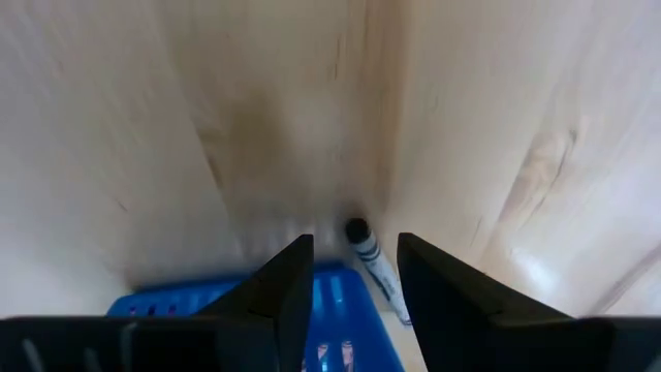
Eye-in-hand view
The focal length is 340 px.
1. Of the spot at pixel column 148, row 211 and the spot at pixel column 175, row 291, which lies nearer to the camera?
spot at pixel column 148, row 211
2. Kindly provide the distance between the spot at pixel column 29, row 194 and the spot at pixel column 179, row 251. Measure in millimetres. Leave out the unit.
43
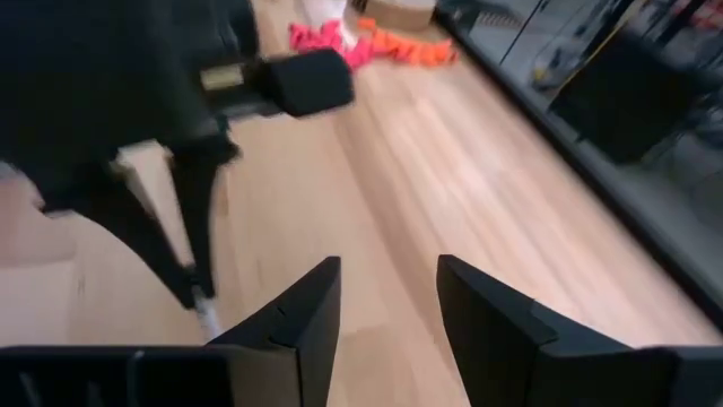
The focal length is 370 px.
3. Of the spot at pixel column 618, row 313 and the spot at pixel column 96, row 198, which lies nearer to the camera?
spot at pixel column 96, row 198
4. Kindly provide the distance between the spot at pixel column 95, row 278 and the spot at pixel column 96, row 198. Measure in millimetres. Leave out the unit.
109
